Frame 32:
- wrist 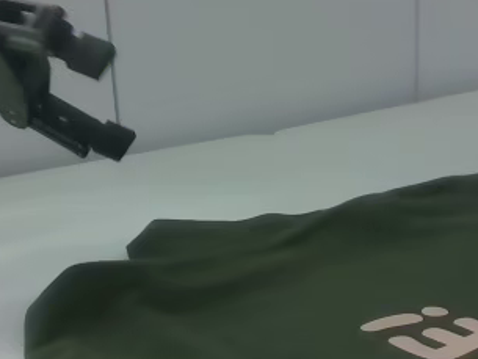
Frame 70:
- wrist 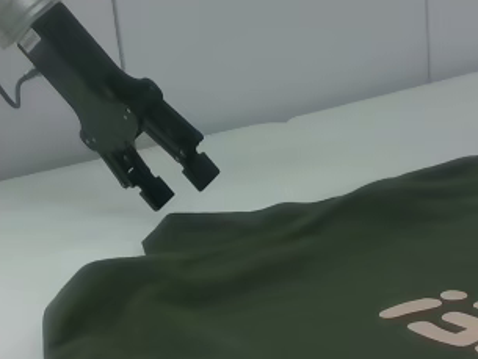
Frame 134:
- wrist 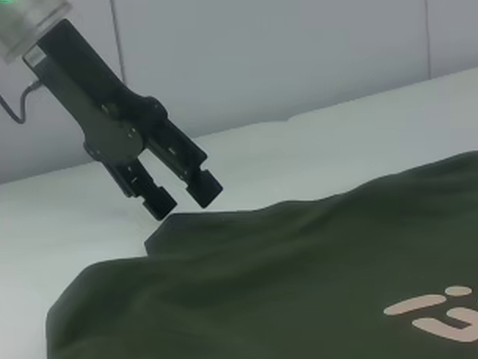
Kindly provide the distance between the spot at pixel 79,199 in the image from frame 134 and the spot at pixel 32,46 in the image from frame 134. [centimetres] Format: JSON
{"result_cm": 22.5}
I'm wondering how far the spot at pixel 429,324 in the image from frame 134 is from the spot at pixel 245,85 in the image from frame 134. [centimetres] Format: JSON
{"result_cm": 58.2}
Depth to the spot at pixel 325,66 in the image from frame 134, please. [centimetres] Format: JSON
{"result_cm": 106.0}
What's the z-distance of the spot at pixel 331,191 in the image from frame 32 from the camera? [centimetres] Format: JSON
{"result_cm": 76.7}
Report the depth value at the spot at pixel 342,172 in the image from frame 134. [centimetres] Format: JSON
{"result_cm": 76.7}
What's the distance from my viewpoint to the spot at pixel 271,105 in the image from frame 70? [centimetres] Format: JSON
{"result_cm": 103.7}
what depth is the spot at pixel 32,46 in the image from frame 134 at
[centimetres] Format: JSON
{"result_cm": 58.4}
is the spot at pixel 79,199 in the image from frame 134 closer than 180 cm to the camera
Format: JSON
{"result": true}
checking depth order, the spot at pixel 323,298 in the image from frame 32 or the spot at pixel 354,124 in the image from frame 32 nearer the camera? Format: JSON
{"result": "spot at pixel 323,298 in the image from frame 32"}
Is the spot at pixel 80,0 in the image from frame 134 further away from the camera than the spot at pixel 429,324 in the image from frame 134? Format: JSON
{"result": true}
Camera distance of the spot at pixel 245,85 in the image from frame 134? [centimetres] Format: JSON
{"result_cm": 101.3}
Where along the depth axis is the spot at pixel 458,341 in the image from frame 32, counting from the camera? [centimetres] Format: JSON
{"result_cm": 46.8}
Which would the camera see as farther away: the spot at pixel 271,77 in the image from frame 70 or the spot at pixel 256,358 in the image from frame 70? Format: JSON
{"result": "spot at pixel 271,77 in the image from frame 70"}
